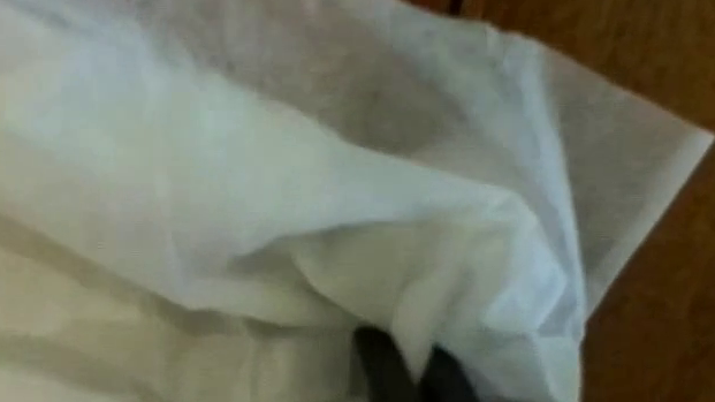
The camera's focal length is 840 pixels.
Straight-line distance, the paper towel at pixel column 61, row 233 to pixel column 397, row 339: 6.5 cm.
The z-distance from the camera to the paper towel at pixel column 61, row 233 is 15.0 cm.
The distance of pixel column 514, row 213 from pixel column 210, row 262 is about 5.4 cm.
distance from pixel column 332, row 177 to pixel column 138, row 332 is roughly 5.0 cm
